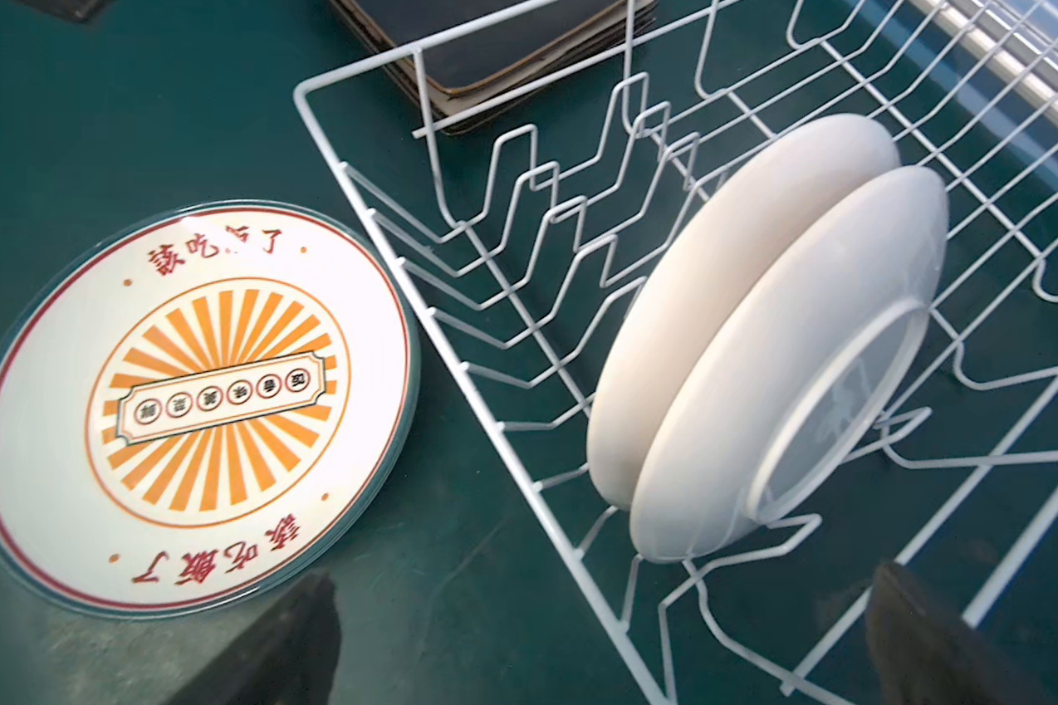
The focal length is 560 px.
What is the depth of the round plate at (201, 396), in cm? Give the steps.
Actual size ≈ 19.9 cm
Edge pixels: (106, 245), (278, 578)
Size in the image = √((278 - 106)² + (578 - 245)²) = 375 px
Distance from the camera = focal length × actual size / size in the image = 560 × 19.9 / 375 = 29.7 cm
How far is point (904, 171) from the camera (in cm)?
20.8
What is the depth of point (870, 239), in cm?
19.7
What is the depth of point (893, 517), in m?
0.330
